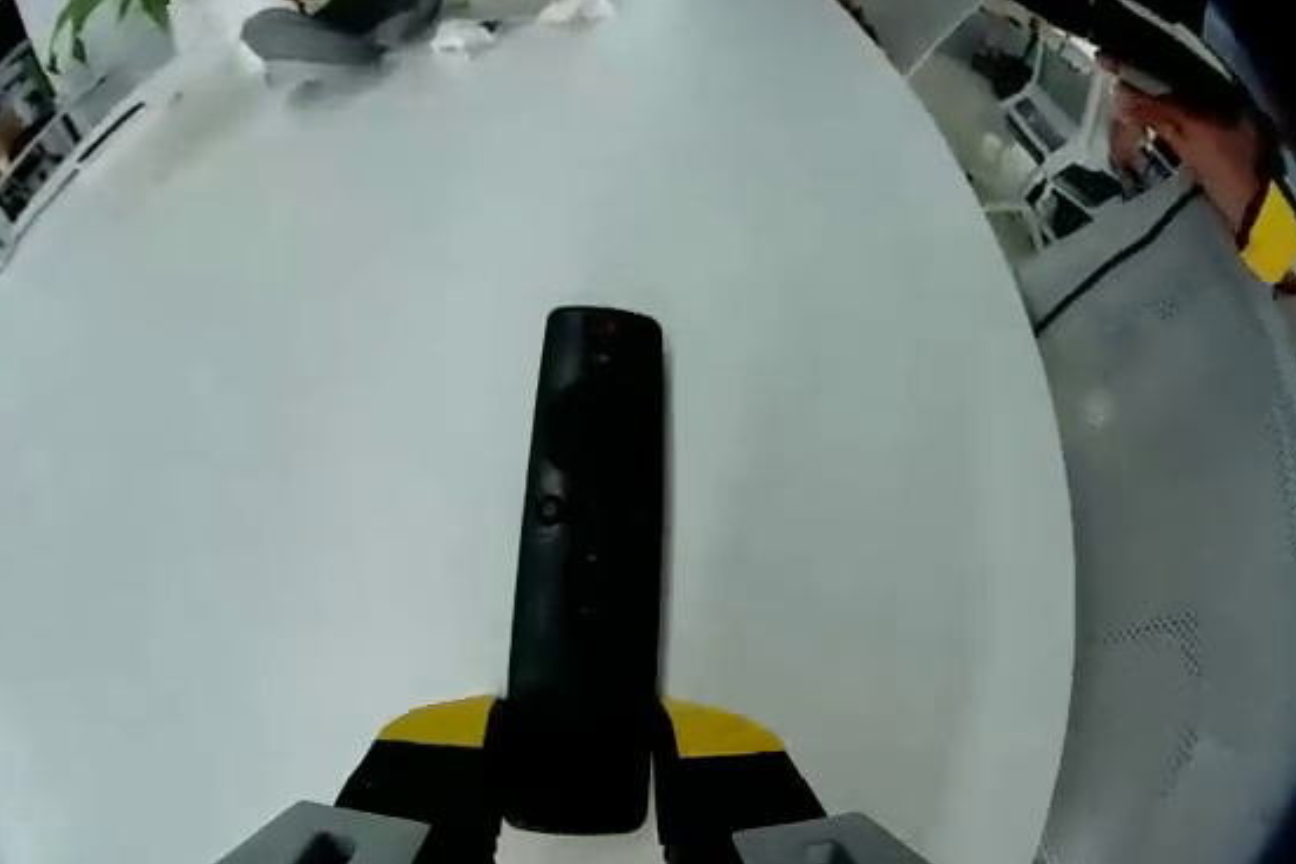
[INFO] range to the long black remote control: 11 cm
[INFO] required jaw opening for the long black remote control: 4 cm
